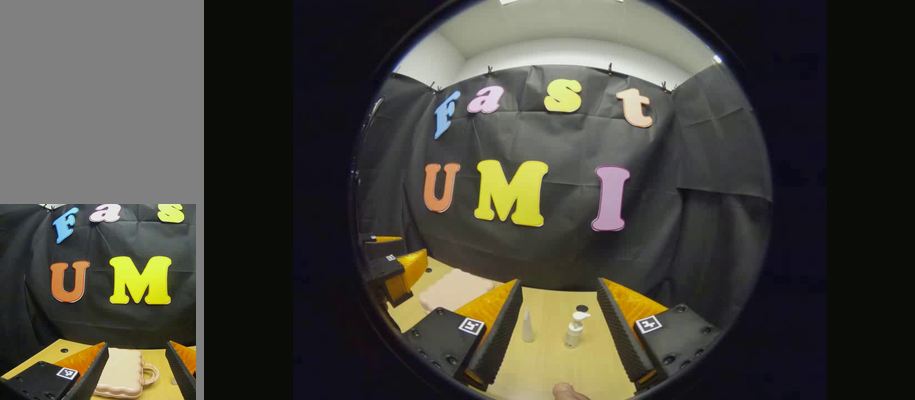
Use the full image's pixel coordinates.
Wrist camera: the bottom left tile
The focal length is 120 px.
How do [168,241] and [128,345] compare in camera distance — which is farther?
[128,345]

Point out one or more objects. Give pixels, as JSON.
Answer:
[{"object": "small pale pink suitcase", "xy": [122, 374]}]

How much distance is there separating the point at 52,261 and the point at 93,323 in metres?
0.559

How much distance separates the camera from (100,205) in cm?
59.9

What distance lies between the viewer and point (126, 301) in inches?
24.65

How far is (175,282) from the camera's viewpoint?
1.698ft

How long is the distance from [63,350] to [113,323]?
38.7cm

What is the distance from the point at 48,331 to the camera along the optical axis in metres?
0.855

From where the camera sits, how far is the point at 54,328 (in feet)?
2.715

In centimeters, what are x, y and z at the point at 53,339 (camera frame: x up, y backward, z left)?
(-32.8, -86.1, 37.0)

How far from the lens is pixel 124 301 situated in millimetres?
629

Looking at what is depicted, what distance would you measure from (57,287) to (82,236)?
40.9 centimetres

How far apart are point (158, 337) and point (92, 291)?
1.610 ft

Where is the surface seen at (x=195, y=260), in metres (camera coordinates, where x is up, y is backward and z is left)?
(0.258, -0.451, -0.515)

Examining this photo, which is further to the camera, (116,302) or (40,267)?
(40,267)

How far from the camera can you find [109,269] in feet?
2.097

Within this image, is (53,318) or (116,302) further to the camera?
(53,318)

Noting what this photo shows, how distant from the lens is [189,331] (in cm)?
53.5
